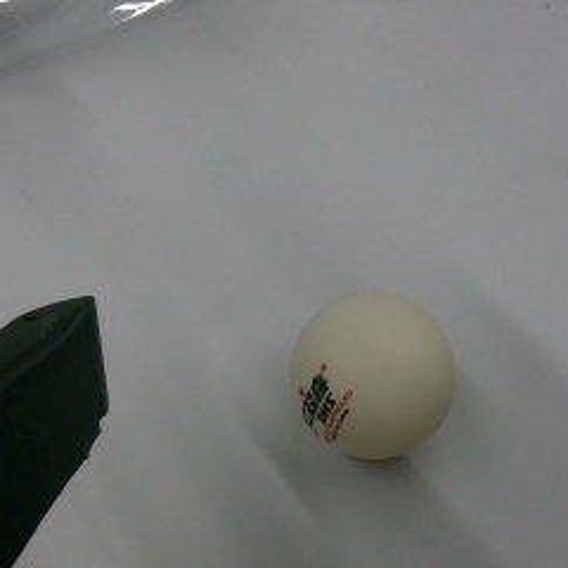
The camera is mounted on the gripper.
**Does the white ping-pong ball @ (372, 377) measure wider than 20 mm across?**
yes

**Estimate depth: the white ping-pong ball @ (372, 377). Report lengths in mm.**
108 mm

